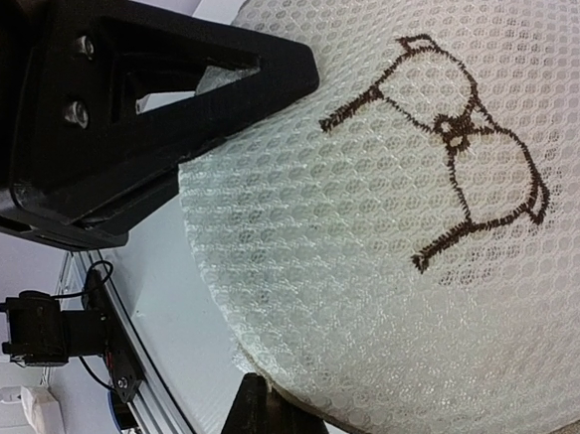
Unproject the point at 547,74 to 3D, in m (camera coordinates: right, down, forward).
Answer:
(0.068, -0.037, 0.067)

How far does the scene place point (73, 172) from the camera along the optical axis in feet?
0.196

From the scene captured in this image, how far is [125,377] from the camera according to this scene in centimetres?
35.6

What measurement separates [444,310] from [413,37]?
6.7cm

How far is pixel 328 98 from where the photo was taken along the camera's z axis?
0.267 ft

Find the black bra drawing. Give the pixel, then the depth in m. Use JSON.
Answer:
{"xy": [459, 145], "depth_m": 0.070}

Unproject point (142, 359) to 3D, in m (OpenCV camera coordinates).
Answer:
(-0.176, 0.173, 0.361)

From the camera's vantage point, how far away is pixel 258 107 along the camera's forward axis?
0.266ft

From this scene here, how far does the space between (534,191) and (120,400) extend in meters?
0.502

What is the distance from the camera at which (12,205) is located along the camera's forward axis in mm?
55

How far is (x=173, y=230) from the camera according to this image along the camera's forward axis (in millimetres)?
355

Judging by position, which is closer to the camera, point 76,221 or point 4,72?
point 4,72

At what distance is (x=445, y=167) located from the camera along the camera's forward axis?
0.070 meters

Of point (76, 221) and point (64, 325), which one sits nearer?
point (76, 221)

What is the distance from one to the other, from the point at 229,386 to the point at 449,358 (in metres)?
0.265

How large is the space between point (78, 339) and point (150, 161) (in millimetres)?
391

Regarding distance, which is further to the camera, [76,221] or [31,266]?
[31,266]

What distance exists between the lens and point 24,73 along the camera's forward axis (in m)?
0.059
